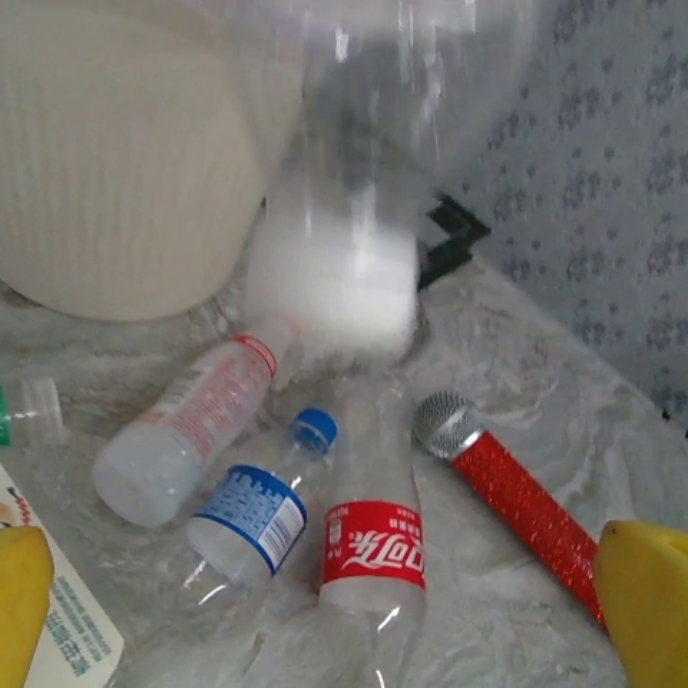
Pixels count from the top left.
**Right or left: which direction should I push the red glitter tube near 521,495 to widen its gap from the photo's centre line?**
right

**Counting sideways only, which of the red-label bottle near 370,552 or the frosted bottle near 184,430 sits farther from the right side of the frame?**
the frosted bottle

**Suppose a robot labels objects in order along a horizontal pass, and the red-label bottle near 370,552 gets an earlier label than the red glitter tube near 521,495. Did it start at the left or right?**
left

